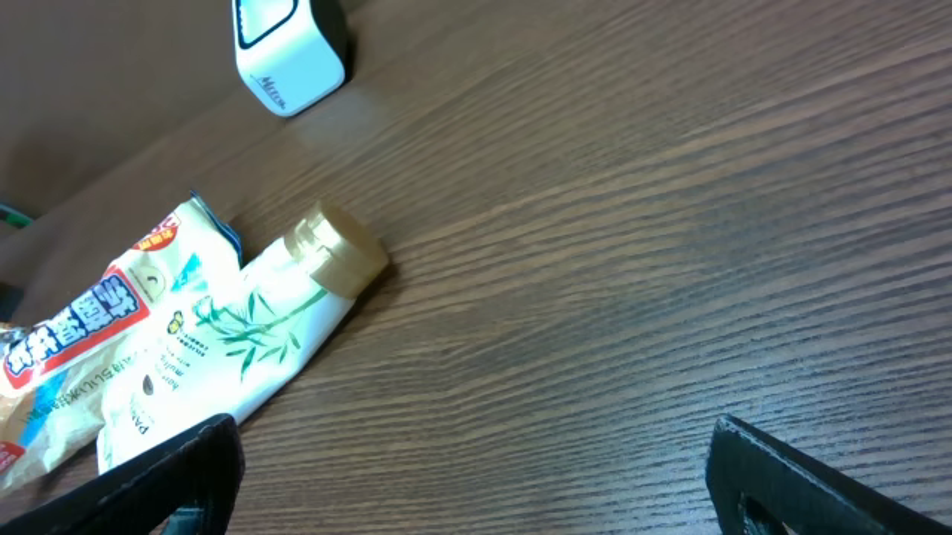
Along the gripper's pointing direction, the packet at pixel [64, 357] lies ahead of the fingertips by 17.2cm.
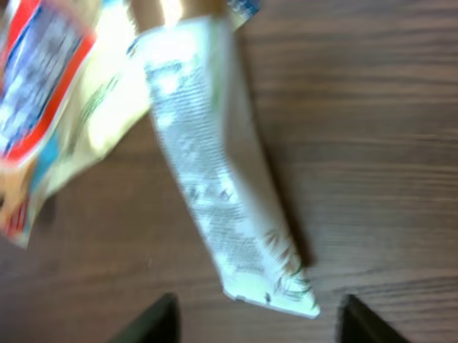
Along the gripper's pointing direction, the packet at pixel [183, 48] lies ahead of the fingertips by 9.6cm.
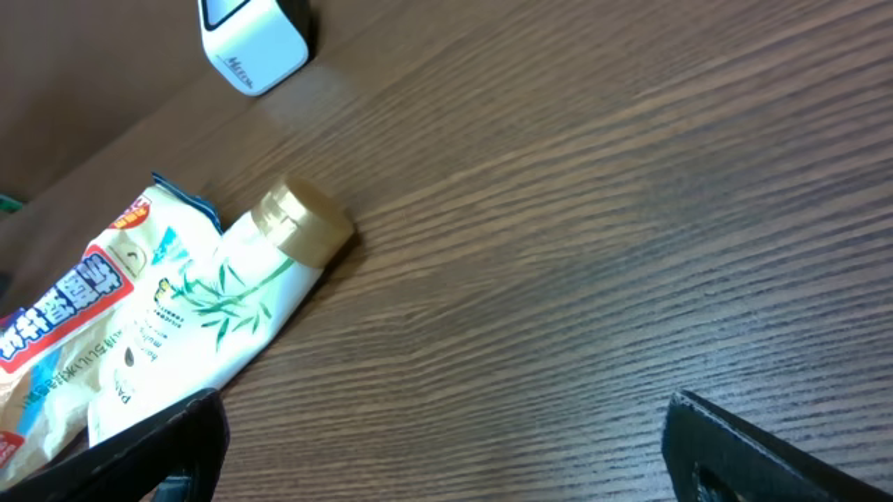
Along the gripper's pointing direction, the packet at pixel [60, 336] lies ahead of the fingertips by 16.6cm.
